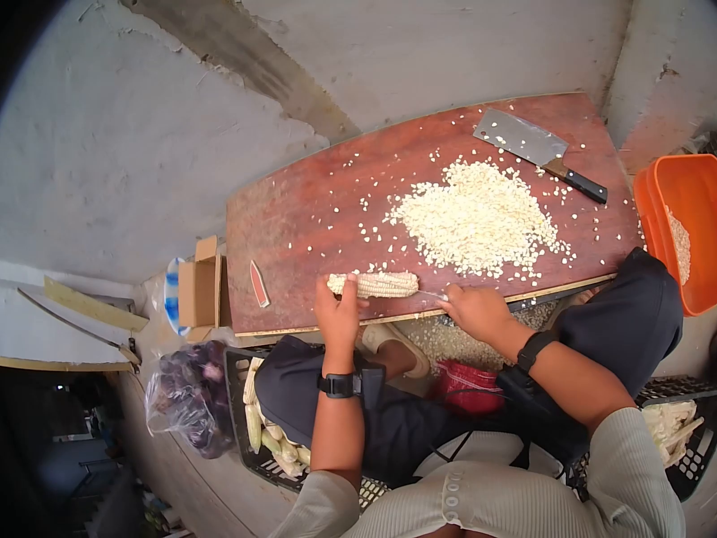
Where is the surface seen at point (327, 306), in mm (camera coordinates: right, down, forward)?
(-44, 54, 391)

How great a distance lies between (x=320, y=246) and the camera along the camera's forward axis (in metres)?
0.574

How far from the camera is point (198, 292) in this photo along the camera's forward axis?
0.934 m

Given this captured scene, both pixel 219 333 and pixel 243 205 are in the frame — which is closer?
pixel 243 205

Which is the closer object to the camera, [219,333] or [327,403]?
[327,403]

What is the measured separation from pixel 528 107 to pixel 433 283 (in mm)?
423

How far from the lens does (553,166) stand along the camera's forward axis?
384mm

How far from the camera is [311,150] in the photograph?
2.023ft

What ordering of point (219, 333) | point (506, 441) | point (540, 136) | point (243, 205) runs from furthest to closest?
point (219, 333)
point (243, 205)
point (540, 136)
point (506, 441)

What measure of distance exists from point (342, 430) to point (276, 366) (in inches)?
5.86

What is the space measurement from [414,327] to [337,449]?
18.59 inches

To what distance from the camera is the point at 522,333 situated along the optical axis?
0.333 metres

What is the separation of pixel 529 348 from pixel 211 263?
0.996 m

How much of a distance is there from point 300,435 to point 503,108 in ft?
2.433

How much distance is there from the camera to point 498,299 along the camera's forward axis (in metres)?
0.374

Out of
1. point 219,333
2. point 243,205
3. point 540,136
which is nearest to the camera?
point 540,136

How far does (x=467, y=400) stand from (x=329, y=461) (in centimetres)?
33.3

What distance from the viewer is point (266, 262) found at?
63.6cm

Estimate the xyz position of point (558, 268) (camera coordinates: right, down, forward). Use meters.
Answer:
(0.345, -0.001, 0.383)

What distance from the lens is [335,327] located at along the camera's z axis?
15.07 inches

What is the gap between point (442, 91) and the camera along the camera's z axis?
457 mm

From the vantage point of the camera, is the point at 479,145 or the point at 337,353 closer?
the point at 337,353

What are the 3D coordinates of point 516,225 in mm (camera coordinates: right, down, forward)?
(272, -77, 415)
